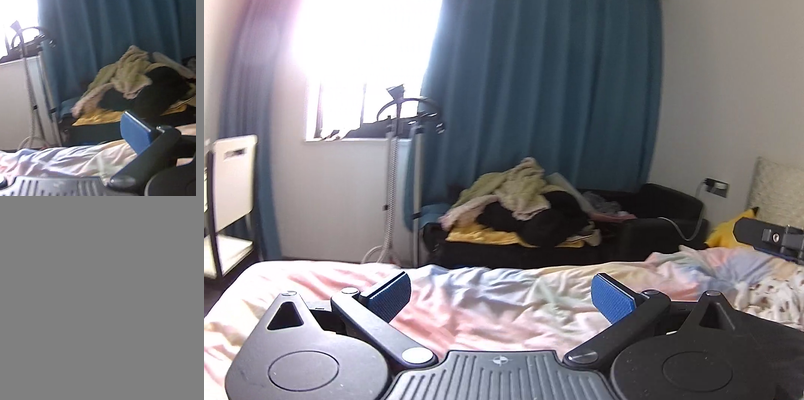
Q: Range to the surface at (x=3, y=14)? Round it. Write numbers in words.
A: one hundred sixty-six centimetres
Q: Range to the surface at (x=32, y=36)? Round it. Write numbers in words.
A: one hundred thirty-four centimetres
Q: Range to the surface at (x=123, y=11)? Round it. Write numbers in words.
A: one hundred fifty centimetres
